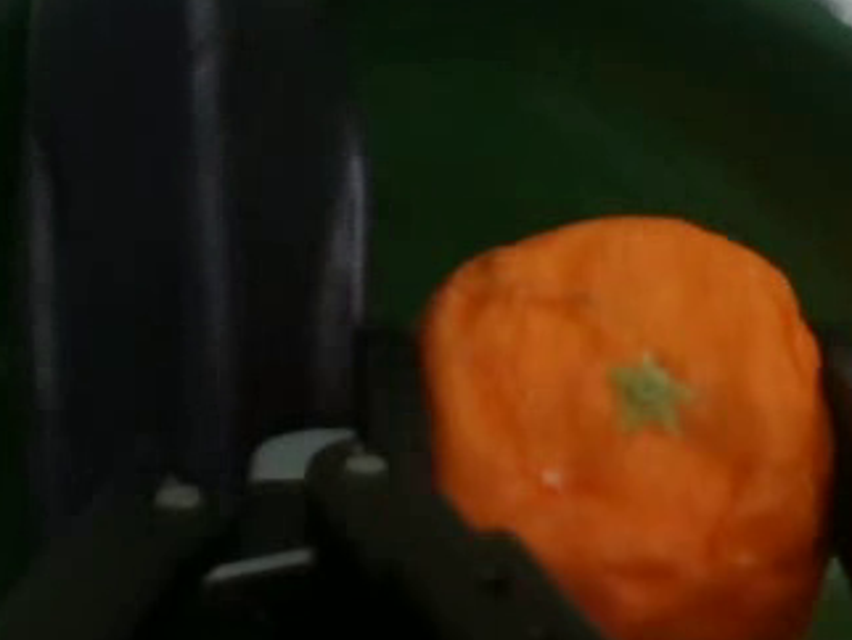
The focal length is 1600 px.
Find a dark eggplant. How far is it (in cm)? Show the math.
Location: (191, 300)
Opposite edges: (25, 194), (363, 194)
Span in pixels = 363 − 25 = 338 px
True span ≈ 4.2 cm
Distance = focal length × true span ÷ span in pixels = 1600 × 4.2 ÷ 338 = 19.9 cm
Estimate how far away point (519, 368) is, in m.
0.162
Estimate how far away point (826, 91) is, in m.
0.235
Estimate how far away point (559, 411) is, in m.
0.158
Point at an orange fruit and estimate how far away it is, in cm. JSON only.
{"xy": [625, 363], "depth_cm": 16.1}
